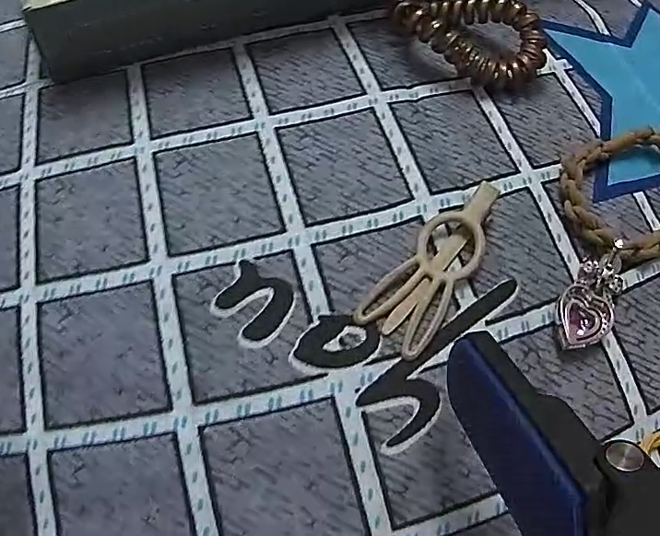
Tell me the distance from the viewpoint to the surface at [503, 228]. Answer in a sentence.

The distance between the lens and the surface at [503, 228] is 166 millimeters.

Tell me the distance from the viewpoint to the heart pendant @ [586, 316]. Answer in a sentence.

The distance between the lens and the heart pendant @ [586, 316] is 151 millimeters.

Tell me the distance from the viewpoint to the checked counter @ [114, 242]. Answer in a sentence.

The distance between the lens and the checked counter @ [114, 242] is 155 millimeters.

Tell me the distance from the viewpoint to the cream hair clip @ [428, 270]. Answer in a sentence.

The distance between the lens and the cream hair clip @ [428, 270] is 157 millimeters.

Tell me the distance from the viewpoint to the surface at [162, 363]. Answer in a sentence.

The distance between the lens and the surface at [162, 363] is 141 millimeters.

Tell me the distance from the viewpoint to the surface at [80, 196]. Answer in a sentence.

The distance between the lens and the surface at [80, 196] is 161 millimeters.

